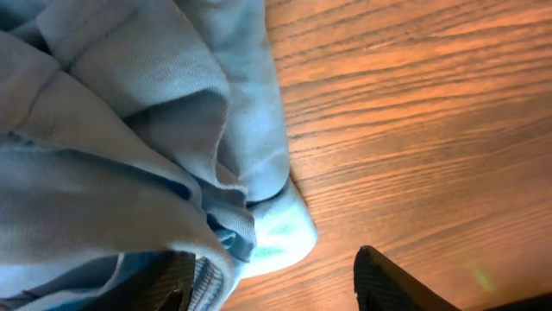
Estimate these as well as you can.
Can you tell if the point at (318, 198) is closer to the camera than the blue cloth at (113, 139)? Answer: no
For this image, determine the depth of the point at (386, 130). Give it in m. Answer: It's roughly 0.170 m from the lens.
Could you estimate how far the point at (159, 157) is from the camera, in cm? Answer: Estimated at 8.3 cm.
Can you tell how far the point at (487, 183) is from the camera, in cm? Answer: 21.4 cm.
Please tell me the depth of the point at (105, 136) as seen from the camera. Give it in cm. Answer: Somewhere near 7.3 cm.
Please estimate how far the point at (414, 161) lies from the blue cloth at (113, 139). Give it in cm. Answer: roughly 17.8 cm
